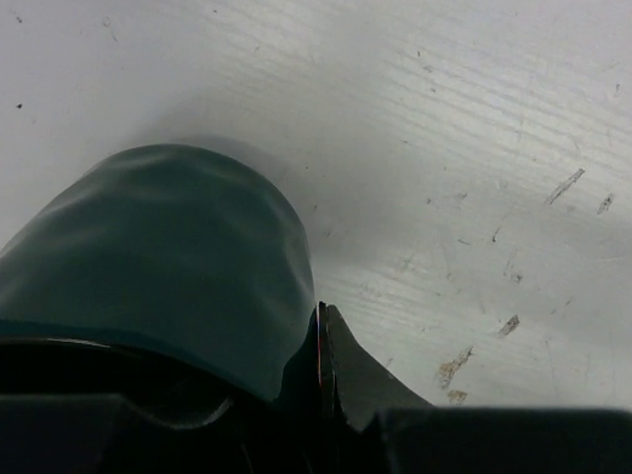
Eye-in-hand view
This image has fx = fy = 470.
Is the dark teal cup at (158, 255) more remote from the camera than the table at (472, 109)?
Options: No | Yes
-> No
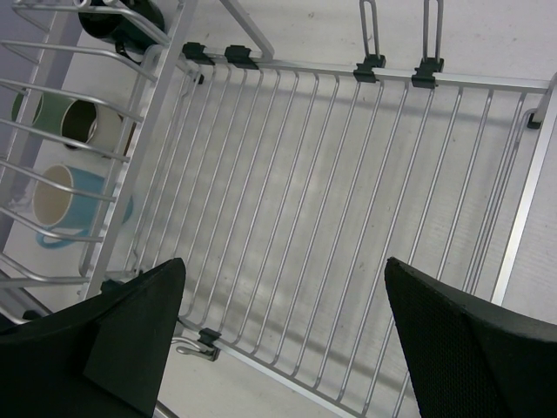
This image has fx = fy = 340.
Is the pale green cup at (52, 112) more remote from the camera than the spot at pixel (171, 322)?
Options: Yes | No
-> Yes
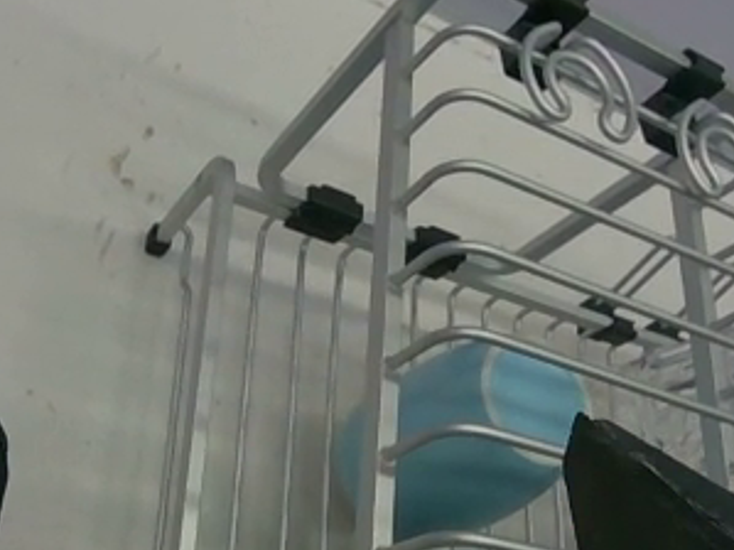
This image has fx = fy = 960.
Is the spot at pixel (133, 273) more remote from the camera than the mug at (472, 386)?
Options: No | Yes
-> Yes
